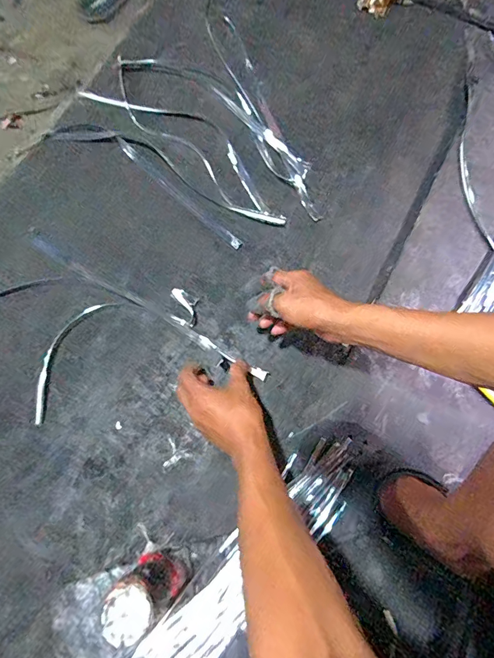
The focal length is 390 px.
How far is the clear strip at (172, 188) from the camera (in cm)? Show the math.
Edges: (120, 137), (242, 246)
Actual size ≈ 28.9 cm
Size in pixels = √((242 - 120)² + (246 - 137)²) = 164 px
Depth = focal length · actual size / size in pixels = 390 · 28.9 / 164 = 68.7 cm
